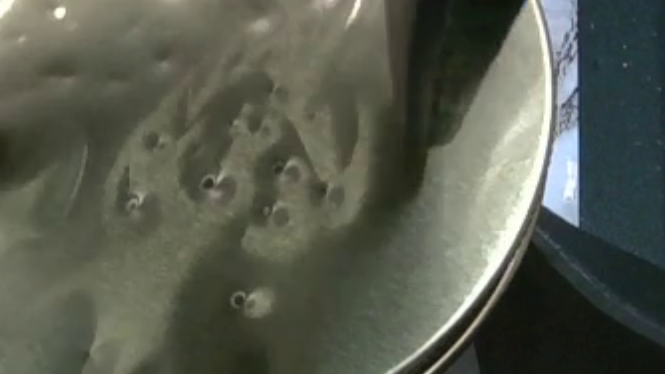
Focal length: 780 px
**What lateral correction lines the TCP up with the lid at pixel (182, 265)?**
0.3 centimetres left

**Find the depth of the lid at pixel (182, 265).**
~8.0 centimetres

